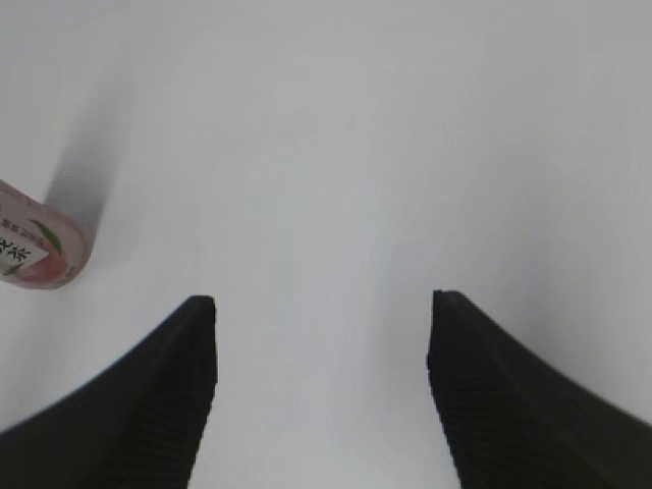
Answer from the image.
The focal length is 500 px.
> Are my fingertips within 600 millimeters of the bottle? (Y/N)
Y
